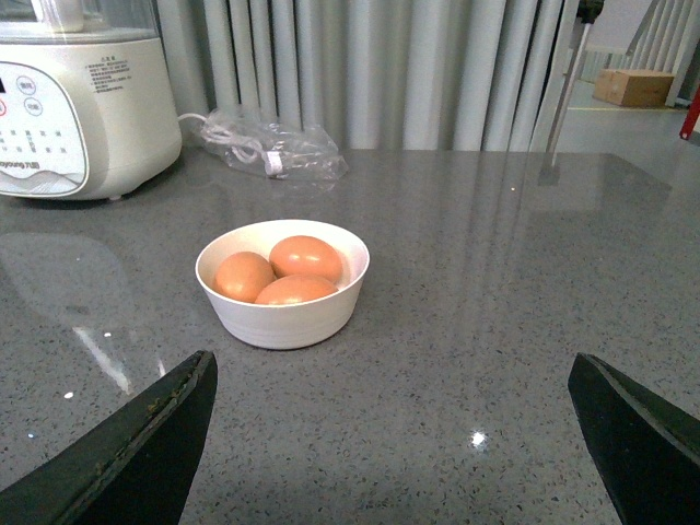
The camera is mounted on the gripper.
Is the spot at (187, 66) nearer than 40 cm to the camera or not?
No

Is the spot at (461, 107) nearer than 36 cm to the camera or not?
No

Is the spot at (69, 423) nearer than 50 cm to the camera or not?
Yes

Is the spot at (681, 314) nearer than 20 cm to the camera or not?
No

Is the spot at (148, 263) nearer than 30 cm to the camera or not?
No

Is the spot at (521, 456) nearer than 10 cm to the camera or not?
No

